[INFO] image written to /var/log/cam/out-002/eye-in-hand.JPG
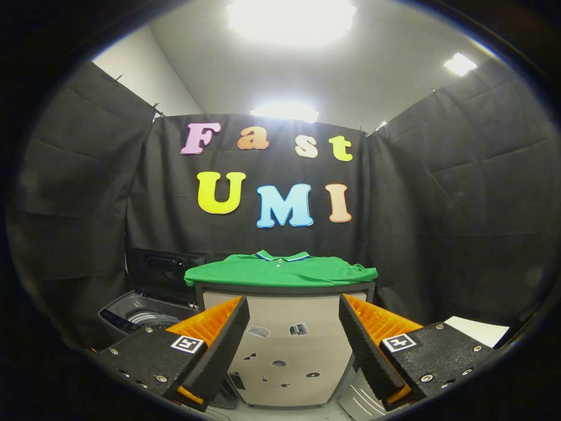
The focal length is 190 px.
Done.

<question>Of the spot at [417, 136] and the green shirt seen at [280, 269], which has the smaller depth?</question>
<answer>The green shirt seen at [280, 269] is closest.</answer>
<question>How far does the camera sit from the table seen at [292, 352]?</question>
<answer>Close to 30.6 cm.</answer>
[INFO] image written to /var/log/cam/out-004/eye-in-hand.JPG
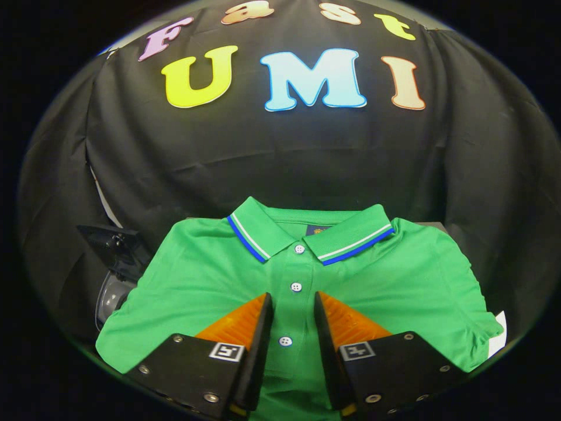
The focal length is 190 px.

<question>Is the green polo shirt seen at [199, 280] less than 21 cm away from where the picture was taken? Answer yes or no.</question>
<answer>yes</answer>
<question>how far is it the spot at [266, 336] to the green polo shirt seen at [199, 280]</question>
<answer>The distance is about 8.1 cm.</answer>
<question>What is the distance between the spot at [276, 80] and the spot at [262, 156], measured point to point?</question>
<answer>Approximately 34.3 cm.</answer>
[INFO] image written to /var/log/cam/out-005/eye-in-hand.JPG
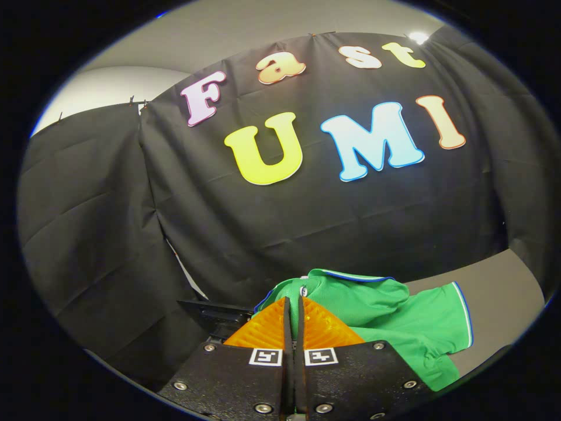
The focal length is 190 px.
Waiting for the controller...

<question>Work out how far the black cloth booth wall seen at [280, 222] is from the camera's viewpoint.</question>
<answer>Looks like 79.4 cm.</answer>
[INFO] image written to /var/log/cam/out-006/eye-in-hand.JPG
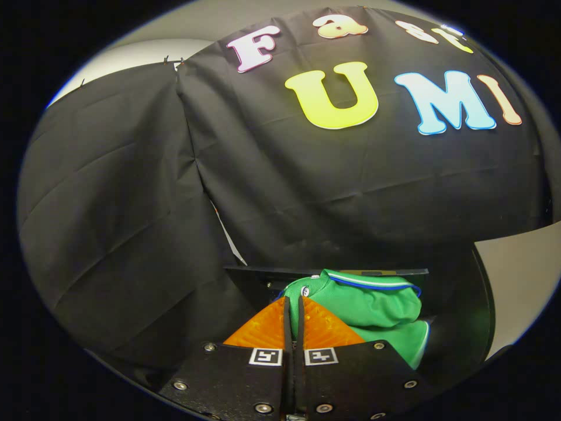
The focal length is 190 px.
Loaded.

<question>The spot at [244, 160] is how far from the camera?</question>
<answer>The camera is 70.7 cm from the spot at [244, 160].</answer>
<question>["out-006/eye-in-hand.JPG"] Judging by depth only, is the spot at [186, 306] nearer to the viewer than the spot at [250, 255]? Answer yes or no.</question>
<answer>yes</answer>
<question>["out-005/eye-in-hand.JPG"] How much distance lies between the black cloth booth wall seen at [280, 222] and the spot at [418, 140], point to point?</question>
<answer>I'd say 70.2 cm.</answer>
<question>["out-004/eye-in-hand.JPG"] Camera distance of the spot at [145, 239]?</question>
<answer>Maybe 81.6 cm.</answer>
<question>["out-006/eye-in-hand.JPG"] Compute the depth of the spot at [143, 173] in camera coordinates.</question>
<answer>Its depth is about 56.1 cm.</answer>
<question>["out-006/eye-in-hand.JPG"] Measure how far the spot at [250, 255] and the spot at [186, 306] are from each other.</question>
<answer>Around 41.3 cm, point to point.</answer>
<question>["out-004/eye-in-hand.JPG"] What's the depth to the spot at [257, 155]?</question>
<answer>67.8 cm.</answer>
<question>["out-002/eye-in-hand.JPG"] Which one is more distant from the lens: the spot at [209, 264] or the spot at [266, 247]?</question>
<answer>The spot at [266, 247] is further.</answer>
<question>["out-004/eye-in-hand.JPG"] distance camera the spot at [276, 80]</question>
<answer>That's 50.5 cm.</answer>
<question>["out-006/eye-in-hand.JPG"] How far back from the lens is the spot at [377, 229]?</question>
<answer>Depth: 66.8 cm.</answer>
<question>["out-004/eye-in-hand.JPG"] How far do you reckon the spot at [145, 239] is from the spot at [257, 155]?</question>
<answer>Estimated: 78.3 cm.</answer>
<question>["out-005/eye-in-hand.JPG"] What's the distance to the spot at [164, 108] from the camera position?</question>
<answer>Approximately 71.4 cm.</answer>
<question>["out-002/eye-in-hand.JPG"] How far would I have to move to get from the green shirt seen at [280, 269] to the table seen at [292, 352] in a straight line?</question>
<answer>Best guess: 23.8 cm.</answer>
